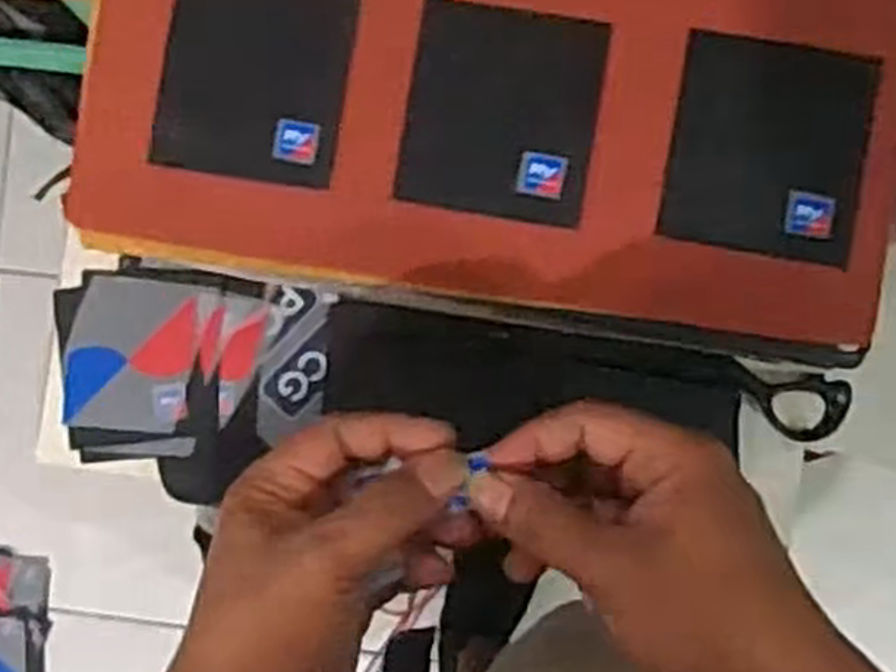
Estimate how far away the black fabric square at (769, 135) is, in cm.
51.3
